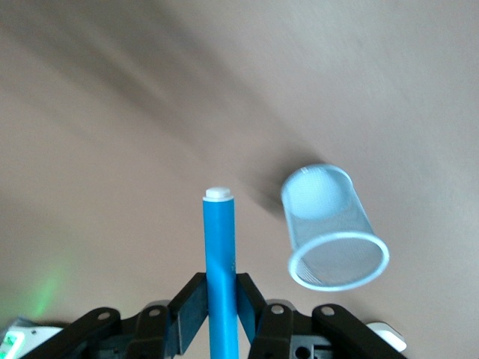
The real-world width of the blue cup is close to 75 millimetres.
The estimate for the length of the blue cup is 127 millimetres.
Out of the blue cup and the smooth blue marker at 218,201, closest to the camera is the smooth blue marker.
